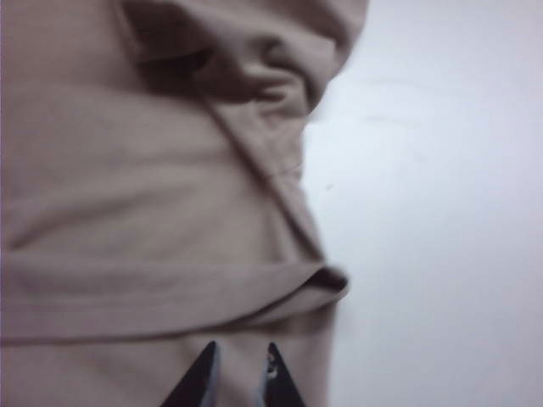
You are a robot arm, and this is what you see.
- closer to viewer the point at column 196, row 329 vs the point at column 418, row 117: The point at column 196, row 329
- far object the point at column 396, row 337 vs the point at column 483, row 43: The point at column 483, row 43
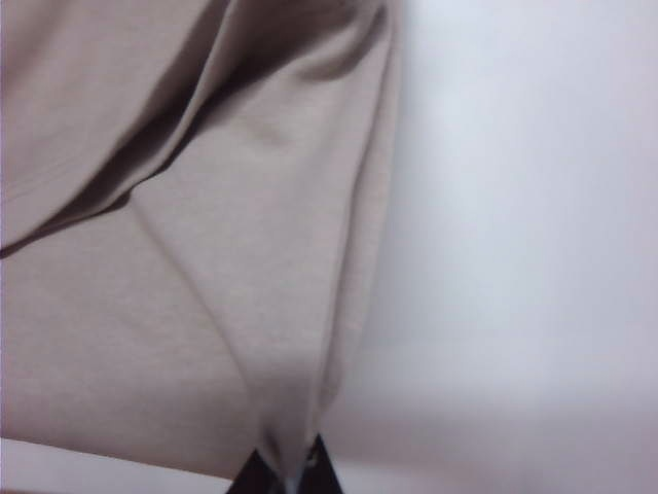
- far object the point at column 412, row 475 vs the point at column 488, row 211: The point at column 412, row 475
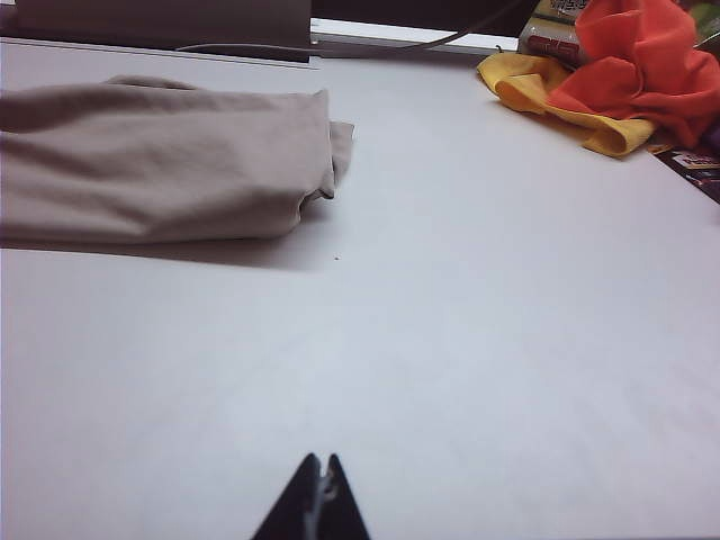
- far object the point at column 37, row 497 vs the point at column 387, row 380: The point at column 387, row 380
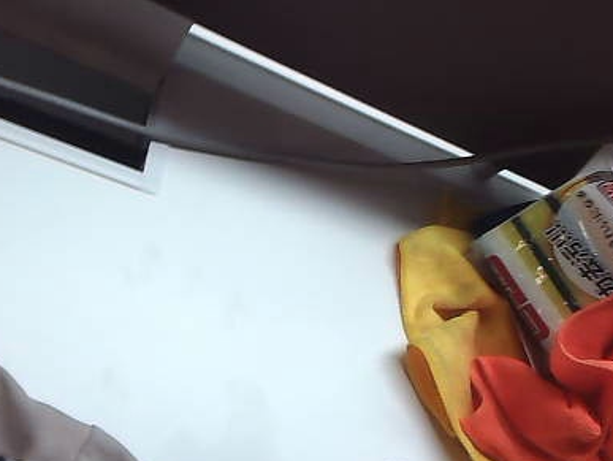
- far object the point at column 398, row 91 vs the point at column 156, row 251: The point at column 398, row 91
